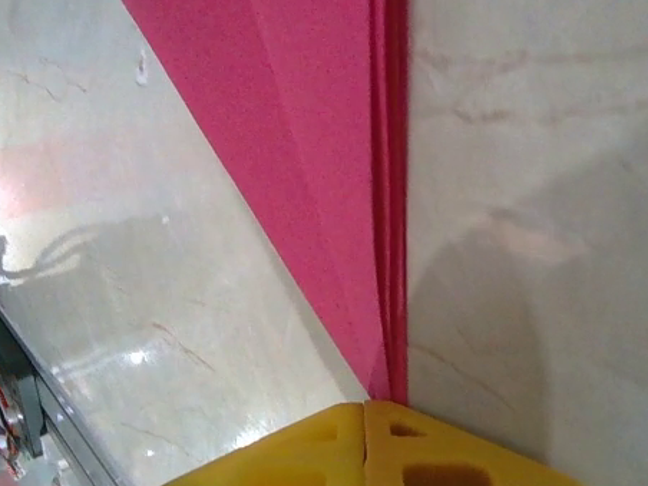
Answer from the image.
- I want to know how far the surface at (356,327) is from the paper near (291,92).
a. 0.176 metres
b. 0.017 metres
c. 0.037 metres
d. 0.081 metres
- c
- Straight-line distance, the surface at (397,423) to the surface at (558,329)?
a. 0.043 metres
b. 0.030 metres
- b
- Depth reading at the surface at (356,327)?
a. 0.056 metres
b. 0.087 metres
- b
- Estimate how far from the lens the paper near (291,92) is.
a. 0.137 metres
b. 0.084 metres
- b
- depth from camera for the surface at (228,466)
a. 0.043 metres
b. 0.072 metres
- b
